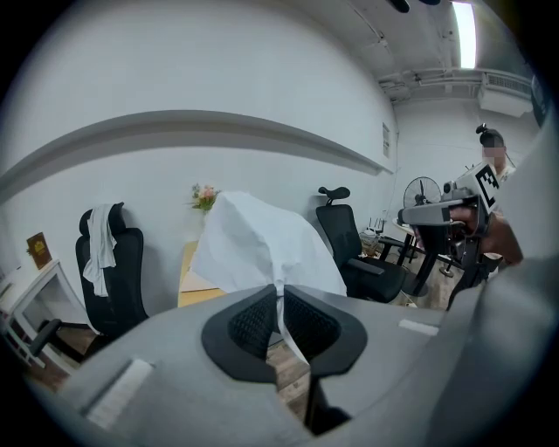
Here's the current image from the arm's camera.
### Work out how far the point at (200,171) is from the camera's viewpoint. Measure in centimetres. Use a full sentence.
From the viewpoint of this photo, the point at (200,171) is 70.7 cm away.

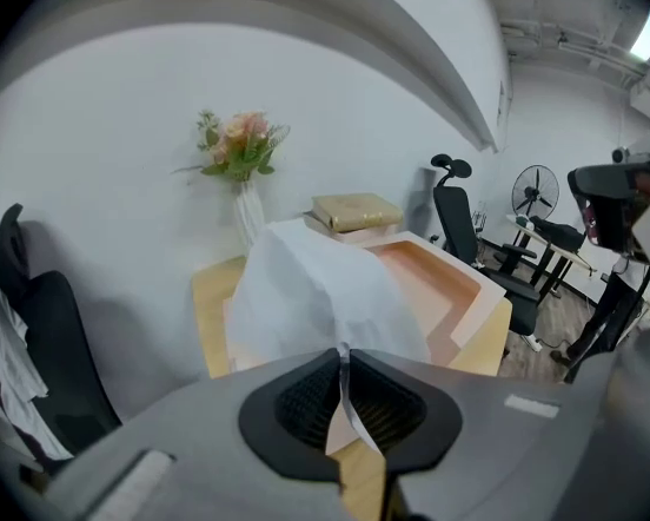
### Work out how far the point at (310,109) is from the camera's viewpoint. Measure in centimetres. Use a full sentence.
From the viewpoint of this photo, the point at (310,109) is 41.2 cm away.

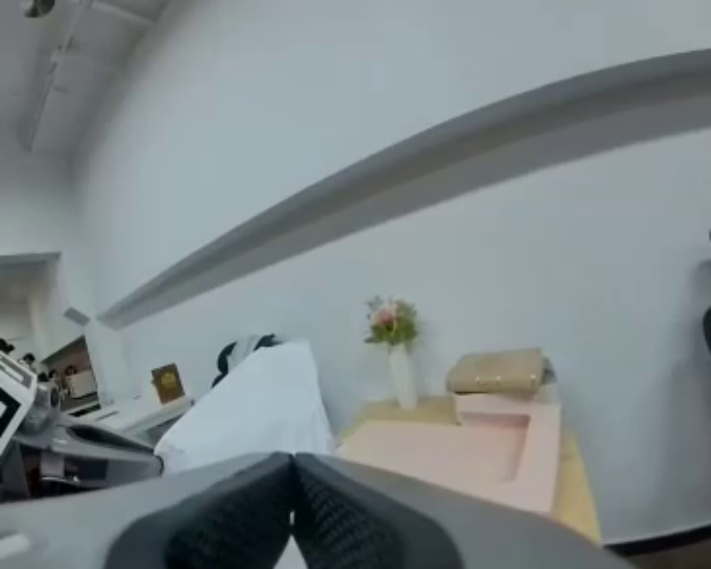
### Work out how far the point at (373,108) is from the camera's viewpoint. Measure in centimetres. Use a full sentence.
From the viewpoint of this photo, the point at (373,108) is 80.1 cm away.

